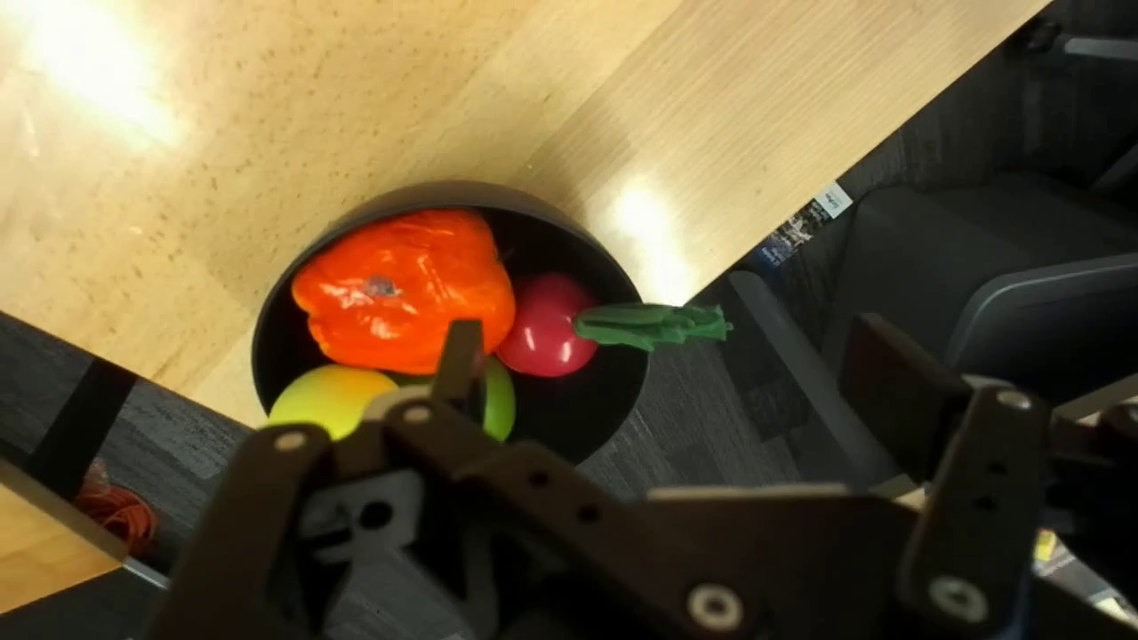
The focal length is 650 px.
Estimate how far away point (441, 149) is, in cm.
29.1
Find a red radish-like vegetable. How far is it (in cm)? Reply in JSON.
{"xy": [543, 349], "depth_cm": 29.3}
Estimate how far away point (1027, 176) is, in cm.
135.8
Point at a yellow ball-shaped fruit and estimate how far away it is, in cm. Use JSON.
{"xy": [325, 398], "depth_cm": 25.0}
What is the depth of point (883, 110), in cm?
31.3
